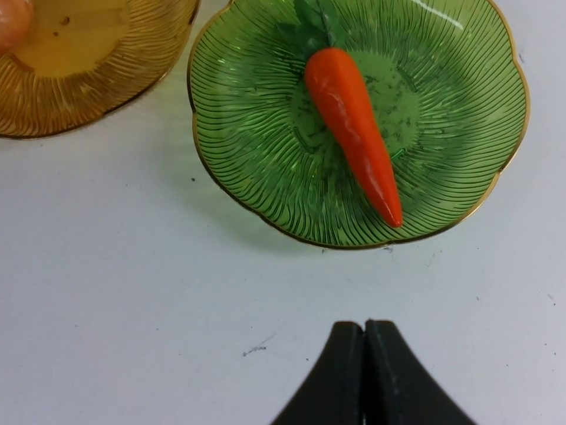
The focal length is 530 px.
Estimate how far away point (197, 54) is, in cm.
38.2
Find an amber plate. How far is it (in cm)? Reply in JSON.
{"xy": [99, 51], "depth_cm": 38.9}
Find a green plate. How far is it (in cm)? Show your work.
Location: (430, 48)
Edges: (193, 124), (526, 124)
Apparent size = 526 - 193 = 333 px
True size ≈ 23.6 cm
Distance from the camera = focal length * true size / apparent size = 530 * 23.6 / 333 = 37.6 cm
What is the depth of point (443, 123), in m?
0.402
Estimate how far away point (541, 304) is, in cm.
39.5
